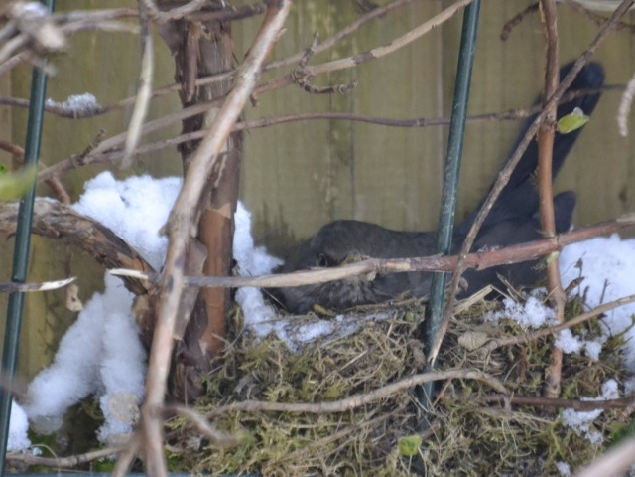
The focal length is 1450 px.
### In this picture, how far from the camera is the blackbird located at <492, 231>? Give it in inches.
about 35.8 inches

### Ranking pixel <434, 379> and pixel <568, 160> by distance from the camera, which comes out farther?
pixel <568, 160>

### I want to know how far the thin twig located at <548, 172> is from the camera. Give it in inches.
about 29.2 inches

